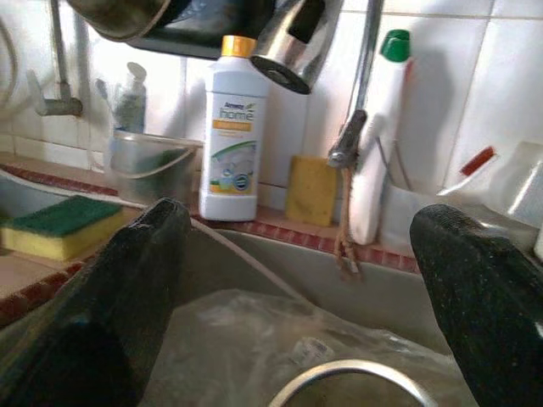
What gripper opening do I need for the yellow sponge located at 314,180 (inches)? Roughly 2.4 in.
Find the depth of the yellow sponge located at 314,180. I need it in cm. Maybe 44.7 cm.
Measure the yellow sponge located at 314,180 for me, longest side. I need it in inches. around 3.4 in
